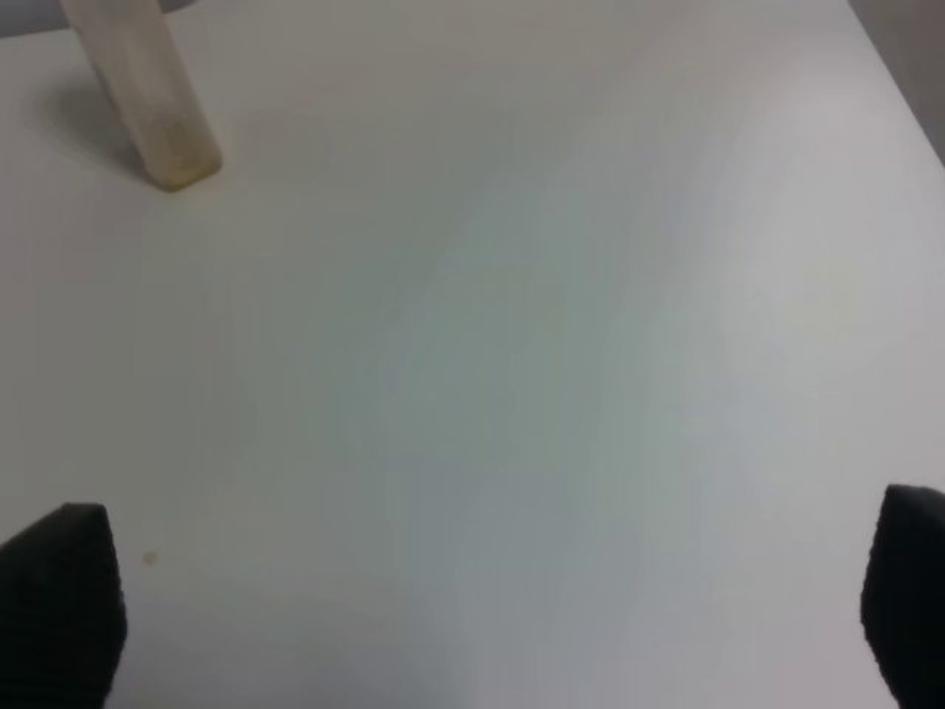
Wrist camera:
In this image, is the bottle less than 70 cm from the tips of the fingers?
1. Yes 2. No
1.
